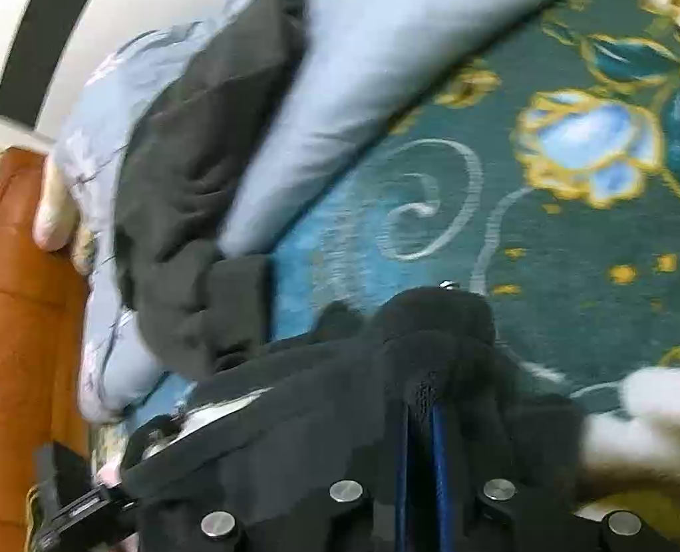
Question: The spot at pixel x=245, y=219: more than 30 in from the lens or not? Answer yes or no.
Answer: no

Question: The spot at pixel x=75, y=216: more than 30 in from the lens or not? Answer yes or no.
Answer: yes

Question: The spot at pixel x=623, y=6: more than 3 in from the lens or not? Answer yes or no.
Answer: yes

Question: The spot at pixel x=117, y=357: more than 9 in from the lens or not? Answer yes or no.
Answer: yes

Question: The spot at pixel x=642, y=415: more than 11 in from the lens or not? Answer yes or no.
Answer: no

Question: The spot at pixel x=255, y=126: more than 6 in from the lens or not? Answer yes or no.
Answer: yes

